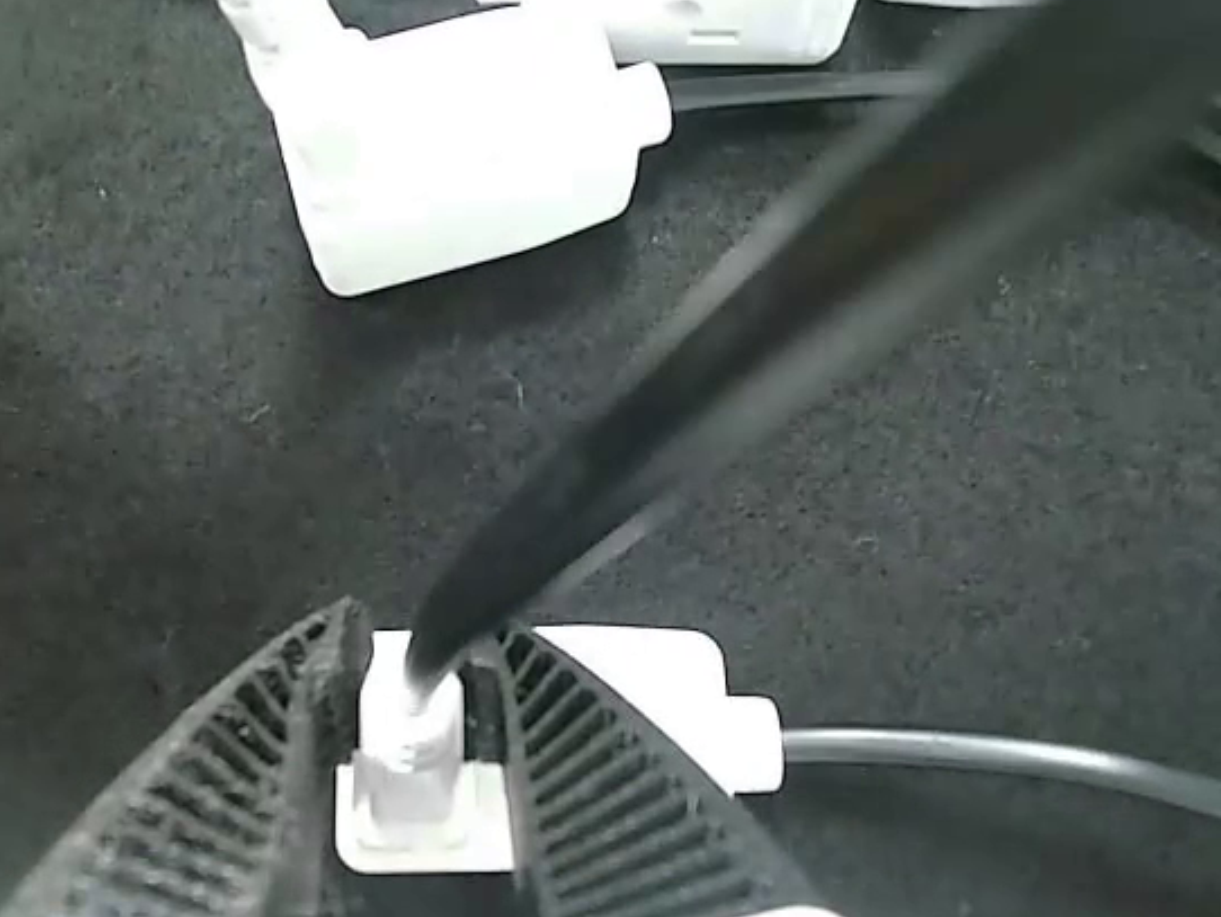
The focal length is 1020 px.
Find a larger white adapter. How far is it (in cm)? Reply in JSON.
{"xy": [458, 152], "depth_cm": 13.9}
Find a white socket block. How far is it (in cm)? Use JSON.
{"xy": [647, 670], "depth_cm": 13.3}
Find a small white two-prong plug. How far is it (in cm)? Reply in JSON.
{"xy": [415, 760], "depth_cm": 11.5}
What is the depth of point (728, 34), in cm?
15.0
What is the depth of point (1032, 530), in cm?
14.7
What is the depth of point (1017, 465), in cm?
14.9
